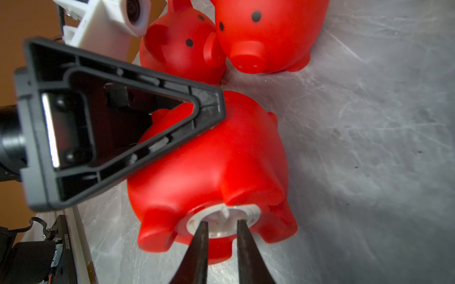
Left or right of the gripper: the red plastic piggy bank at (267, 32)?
right
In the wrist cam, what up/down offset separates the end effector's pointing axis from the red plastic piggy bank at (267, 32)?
up by 0.102 m
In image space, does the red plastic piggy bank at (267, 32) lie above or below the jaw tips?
above
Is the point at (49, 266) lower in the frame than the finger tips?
yes
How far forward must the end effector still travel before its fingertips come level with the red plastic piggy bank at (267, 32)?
0.087 m
